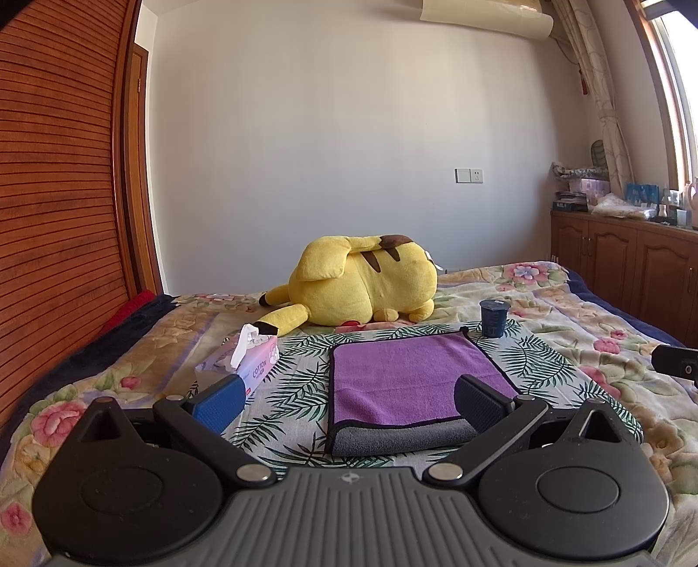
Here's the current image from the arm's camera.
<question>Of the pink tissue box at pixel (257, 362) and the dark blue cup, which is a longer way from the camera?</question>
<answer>the dark blue cup</answer>
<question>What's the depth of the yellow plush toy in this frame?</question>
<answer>approx. 77.5 cm</answer>
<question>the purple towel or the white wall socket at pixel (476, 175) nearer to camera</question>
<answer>the purple towel</answer>
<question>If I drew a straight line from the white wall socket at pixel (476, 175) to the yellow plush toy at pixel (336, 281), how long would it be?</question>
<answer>approx. 137.0 cm</answer>
